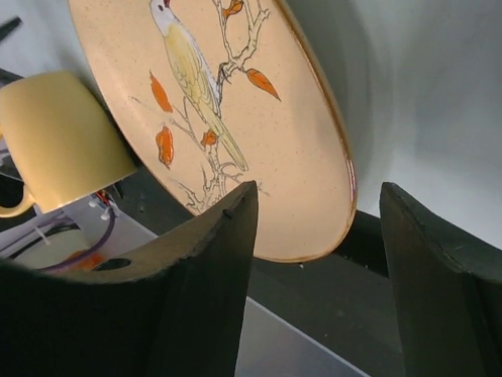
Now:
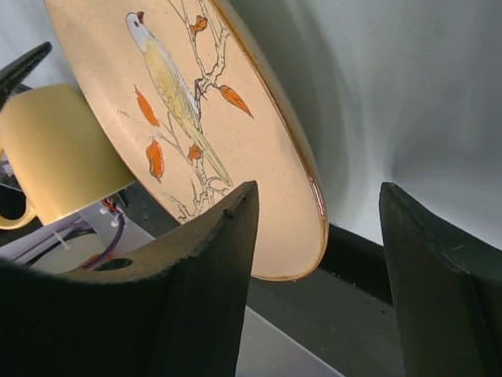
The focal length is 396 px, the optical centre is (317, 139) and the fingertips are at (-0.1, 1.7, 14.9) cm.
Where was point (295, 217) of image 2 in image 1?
[317, 199]
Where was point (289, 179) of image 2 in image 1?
[314, 161]
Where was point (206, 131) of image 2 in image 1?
[225, 116]
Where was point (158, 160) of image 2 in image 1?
[167, 146]
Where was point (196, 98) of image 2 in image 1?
[218, 82]
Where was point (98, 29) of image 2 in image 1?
[117, 13]
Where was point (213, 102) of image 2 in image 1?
[237, 86]
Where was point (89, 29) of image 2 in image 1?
[107, 13]
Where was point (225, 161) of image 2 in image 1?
[243, 145]
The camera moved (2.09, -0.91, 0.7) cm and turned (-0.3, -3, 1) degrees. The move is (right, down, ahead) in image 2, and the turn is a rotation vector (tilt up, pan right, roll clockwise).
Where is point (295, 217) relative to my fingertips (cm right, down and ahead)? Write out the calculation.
In image 1: (317, 199)
Lens distortion: small
Corrected for the turn = (317, 199) rotated by (0.3, 3, -1) degrees = (339, 197)
Shift in x = 339 − 295 = 44 px
Pixels from centre = 339 − 317 = 22 px
Depth = (focal length × move right − pixels from centre × move ahead) ÷ shift = (396 × 2.09 − 22 × 0.7) ÷ 44 = (827.64 − 15.4) ÷ 44 = 812.24 ÷ 44 = 18.5 cm
Right of the camera = (x − centre x) × depth ÷ focal length = (295 − 317) × 18.5 ÷ 396 = -1.0 cm
Down from the camera = (y − centre y) × depth ÷ focal length = (217 − 139) × 18.5 ÷ 396 = 3.6 cm
Offset = (right, down, depth) − fingertips = (-1.0, 3.6, 18.5) − (-0.1, 1.7, 14.9) = (-0.9, 1.9, 3.6) cm
Between the fingers? no
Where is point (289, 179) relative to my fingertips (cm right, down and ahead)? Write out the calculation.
In image 1: (314, 161)
Lens distortion: small
Corrected for the turn = (314, 161) rotated by (0.3, 3, -1) degrees = (335, 159)
Shift in x = 335 − 289 = 46 px
Pixels from centre = 335 − 317 = 18 px
Depth = (focal length × move right − pixels from centre × move ahead) ÷ shift = (396 × 2.09 − 18 × 0.7) ÷ 46 = (827.64 − 12.6) ÷ 46 = 815.04 ÷ 46 = 17.7 cm
Right of the camera = (x − centre x) × depth ÷ focal length = (289 − 317) × 17.7 ÷ 396 = -1.3 cm
Down from the camera = (y − centre y) × depth ÷ focal length = (179 − 139) × 17.7 ÷ 396 = 1.8 cm
Offset = (right, down, depth) − fingertips = (-1.3, 1.8, 17.7) − (-0.1, 1.7, 14.9) = (-1.2, 0.1, 2.8) cm
Between the fingers? no
